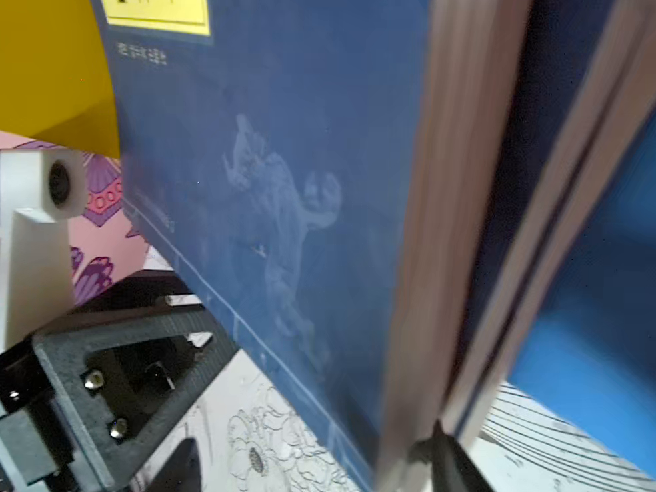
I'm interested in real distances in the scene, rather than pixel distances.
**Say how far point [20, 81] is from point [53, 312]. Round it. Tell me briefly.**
The straight-line distance between point [20, 81] and point [53, 312] is 10 centimeters.

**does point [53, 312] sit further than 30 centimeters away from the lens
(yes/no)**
no

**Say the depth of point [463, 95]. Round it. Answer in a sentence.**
Relative to the camera, point [463, 95] sits at a depth of 7 centimeters.

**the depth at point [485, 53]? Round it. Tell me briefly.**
The range from the camera to point [485, 53] is 7 centimeters.

